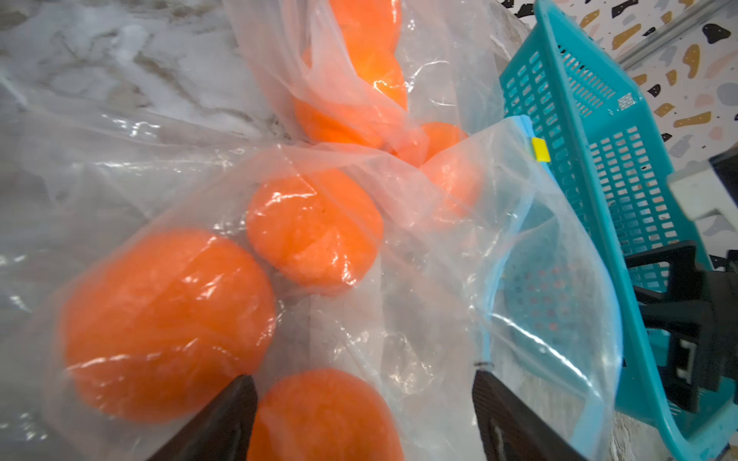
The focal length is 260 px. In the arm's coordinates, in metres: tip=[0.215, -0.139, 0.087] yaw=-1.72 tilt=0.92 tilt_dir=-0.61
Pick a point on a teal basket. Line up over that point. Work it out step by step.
Teal basket: at (565, 85)
Going straight down, the gripper lands at: (302, 365)
Offset right in the image ~ 0.161 m
Offset up in the image ~ 0.190 m
Image right, in the arm's axes = (cos(yaw), sin(yaw)) = (cos(-1.72), sin(-1.72)) = (-0.149, -0.989)
Image up, in the arm's axes = (-sin(yaw), cos(yaw)) = (0.989, -0.149)
Move = offset right * image right + offset up * image up = 0.161 * (-0.149, -0.989) + 0.190 * (0.989, -0.149) = (0.164, -0.188) m
Goal = tip + move = (0.215, -0.139) + (0.164, -0.188) = (0.379, -0.327) m
Length of the move = sqrt(0.164**2 + (-0.188)**2) = 0.249 m
Lined up already (within 0.02 m)? 0.249 >= 0.02, so no
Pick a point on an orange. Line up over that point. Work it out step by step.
Orange: at (167, 319)
Going straight down, the gripper lands at: (302, 365)
Offset right in the image ~ -0.066 m
Offset up in the image ~ 0.021 m
Image right, in the arm's axes = (cos(yaw), sin(yaw)) = (cos(-1.72), sin(-1.72)) = (-0.149, -0.989)
Image up, in the arm's axes = (-sin(yaw), cos(yaw)) = (0.989, -0.149)
Move = offset right * image right + offset up * image up = -0.066 * (-0.149, -0.989) + 0.021 * (0.989, -0.149) = (0.031, 0.062) m
Goal = tip + move = (0.215, -0.139) + (0.031, 0.062) = (0.246, -0.077) m
Length of the move = sqrt(0.031**2 + 0.062**2) = 0.069 m
Lined up already (within 0.02 m)? 0.069 >= 0.02, so no
